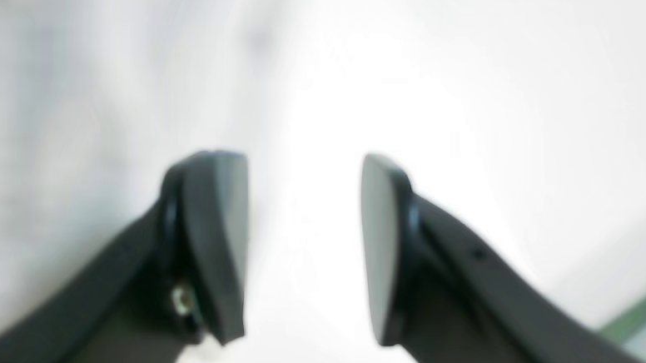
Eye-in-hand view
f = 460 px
From where the picture was taken, the spot at (116, 167) is about 6.7 in away.
From where the picture was taken, the spot at (290, 260) is about 8.9 in away.
From where the picture was taken, the spot at (280, 261) is about 8.8 in away.
From where the picture was taken, the spot at (616, 189) is about 14.3 in away.
From where the picture was taken, the spot at (167, 100) is about 6.7 in away.
From where the picture was taken, the spot at (46, 21) is about 5.6 in away.
The spot at (115, 22) is at a depth of 6.0 in.
The vector from the spot at (116, 167) to the spot at (280, 261) has a length of 3.6 in.
